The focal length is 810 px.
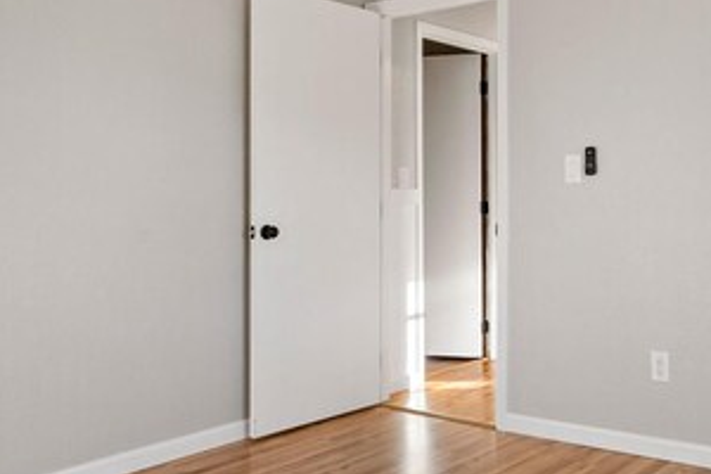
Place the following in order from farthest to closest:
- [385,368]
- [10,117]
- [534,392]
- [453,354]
1. [453,354]
2. [385,368]
3. [534,392]
4. [10,117]

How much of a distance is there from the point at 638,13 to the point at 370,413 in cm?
244

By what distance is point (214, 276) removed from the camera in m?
3.88

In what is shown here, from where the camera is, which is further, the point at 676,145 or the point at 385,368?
the point at 385,368

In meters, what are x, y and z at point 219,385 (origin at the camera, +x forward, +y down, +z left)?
(3.91, 0.68, 0.60)

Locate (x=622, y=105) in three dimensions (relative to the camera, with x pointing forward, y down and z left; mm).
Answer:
(3425, -584, -1182)

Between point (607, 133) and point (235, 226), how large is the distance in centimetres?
179

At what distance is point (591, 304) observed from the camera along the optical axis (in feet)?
11.7

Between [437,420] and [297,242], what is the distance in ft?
3.78

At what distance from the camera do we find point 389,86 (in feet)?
15.0

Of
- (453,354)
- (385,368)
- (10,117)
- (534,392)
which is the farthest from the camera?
(453,354)

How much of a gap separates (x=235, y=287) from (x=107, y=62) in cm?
116

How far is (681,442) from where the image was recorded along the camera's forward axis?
3.28 m

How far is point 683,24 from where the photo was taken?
3206mm

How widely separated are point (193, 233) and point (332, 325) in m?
0.88

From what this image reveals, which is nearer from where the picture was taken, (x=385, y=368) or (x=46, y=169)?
(x=46, y=169)

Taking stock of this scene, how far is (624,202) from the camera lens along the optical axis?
11.3 ft

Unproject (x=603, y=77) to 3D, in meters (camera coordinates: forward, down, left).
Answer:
(3.49, -0.72, -1.11)

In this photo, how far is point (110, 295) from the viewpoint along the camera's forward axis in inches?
138

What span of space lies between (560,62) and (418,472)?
1924mm

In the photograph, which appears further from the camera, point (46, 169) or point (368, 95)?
point (368, 95)

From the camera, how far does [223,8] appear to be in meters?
3.86

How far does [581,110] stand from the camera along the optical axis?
357 centimetres
